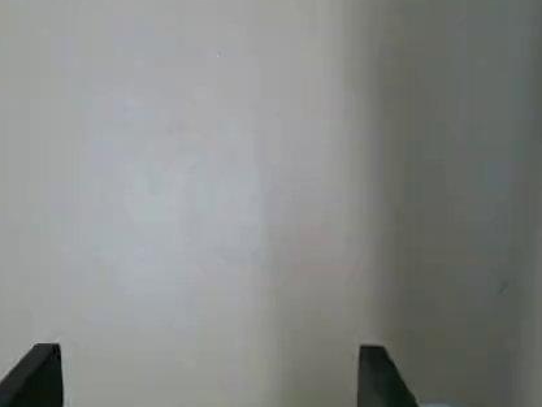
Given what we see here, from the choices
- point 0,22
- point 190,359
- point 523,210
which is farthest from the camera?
point 190,359

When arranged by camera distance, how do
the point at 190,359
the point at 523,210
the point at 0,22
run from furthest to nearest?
the point at 190,359 > the point at 523,210 > the point at 0,22

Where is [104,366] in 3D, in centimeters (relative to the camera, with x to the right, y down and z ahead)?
(-21.9, 21.4, 65.6)

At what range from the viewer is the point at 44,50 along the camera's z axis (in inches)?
21.86

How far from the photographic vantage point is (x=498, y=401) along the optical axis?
0.660 m

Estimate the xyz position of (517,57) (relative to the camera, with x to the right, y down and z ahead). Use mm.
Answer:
(266, -158, 555)

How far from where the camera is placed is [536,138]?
0.576 m

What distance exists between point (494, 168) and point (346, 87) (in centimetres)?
19.2

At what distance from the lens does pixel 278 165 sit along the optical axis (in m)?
0.588

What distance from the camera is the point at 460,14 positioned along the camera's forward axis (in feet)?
1.788

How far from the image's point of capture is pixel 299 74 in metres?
0.562

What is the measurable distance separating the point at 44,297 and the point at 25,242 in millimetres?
76

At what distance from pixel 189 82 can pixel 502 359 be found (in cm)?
50.9

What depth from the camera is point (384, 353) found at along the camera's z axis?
13.8 centimetres

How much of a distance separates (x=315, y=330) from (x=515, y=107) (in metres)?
0.349

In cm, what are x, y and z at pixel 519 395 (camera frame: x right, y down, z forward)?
(31.1, 24.2, 65.8)

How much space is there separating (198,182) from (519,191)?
0.369 metres

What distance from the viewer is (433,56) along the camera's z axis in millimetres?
556

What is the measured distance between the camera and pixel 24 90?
1.858 ft

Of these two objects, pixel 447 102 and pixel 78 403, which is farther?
pixel 78 403

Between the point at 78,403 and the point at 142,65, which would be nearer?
the point at 142,65

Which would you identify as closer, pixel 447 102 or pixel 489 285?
pixel 447 102

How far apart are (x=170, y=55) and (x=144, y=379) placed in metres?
0.414
